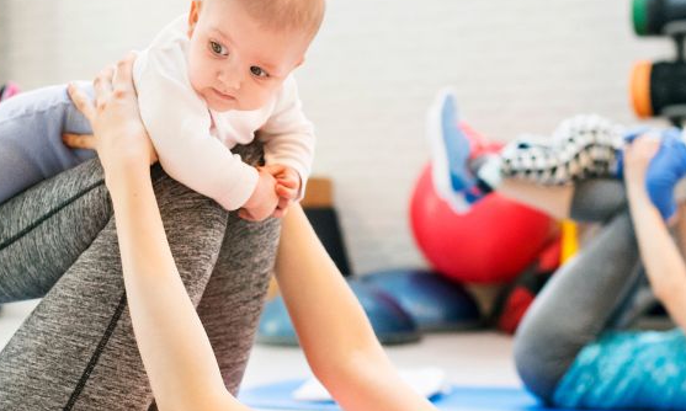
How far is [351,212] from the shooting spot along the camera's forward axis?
290 inches

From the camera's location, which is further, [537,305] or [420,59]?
[420,59]

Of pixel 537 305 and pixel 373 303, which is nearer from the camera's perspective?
pixel 537 305

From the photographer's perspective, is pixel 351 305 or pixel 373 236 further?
pixel 373 236

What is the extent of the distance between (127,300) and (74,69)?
6.58m

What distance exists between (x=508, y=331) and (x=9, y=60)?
3.51 metres

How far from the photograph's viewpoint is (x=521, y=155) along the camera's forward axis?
156 inches

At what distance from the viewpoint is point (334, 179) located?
7.41m

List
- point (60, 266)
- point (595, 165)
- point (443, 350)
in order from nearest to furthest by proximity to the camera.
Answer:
1. point (60, 266)
2. point (595, 165)
3. point (443, 350)

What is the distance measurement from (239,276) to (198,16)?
1.07 feet

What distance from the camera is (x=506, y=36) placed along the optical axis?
7.04 metres

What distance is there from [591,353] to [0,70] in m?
5.04

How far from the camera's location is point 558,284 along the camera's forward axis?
156 inches

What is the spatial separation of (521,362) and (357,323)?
7.72ft

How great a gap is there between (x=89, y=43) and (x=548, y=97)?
272 centimetres

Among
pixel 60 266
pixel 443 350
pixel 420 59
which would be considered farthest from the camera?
pixel 420 59

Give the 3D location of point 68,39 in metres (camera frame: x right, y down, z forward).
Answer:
(-1.62, -0.97, 7.86)

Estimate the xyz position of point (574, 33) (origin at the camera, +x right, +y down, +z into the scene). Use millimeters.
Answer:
(1176, -872, 6897)

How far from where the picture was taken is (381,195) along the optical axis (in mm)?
7318

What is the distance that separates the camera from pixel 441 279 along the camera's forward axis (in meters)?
6.75

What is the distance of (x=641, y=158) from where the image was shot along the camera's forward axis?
3.78m

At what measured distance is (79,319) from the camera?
1.53 m

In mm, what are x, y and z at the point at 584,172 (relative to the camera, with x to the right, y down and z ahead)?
(691, -92, 3871)
